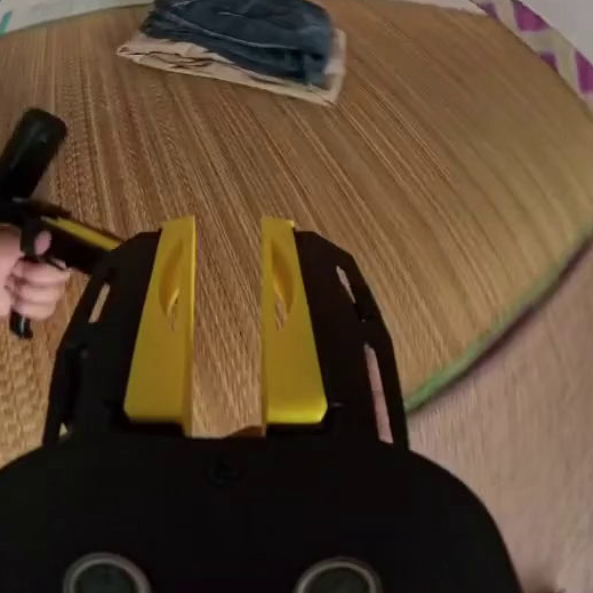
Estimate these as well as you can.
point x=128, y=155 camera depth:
46.5 cm
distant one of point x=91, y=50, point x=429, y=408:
point x=91, y=50
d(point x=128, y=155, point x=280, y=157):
26.8 cm
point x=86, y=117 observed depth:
47.2 cm
